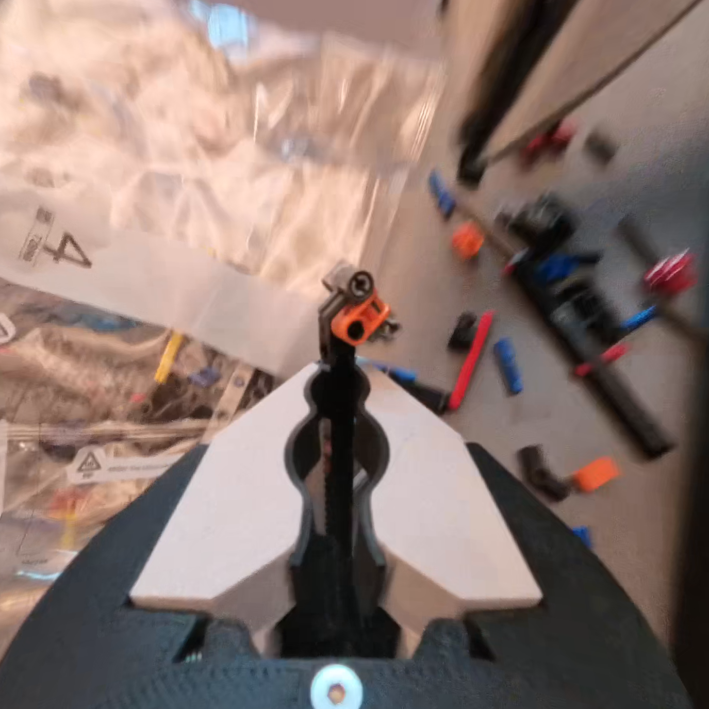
Prompt: Which is closest to the camera between the point at [460, 548] and the point at [356, 294]?
Response: the point at [460, 548]

Prompt: Which is closest to the camera between the point at [415, 125] and the point at [533, 242]?
Response: the point at [533, 242]

Prompt: Could you check if the point at [411, 291] is closer to the camera than 0.1 m?
Response: no

Prompt: Tell me the distance from the camera to the point at [197, 298].
Response: 0.178 m

Prompt: Estimate the camera's range to the point at [21, 26].
Response: 0.201 m

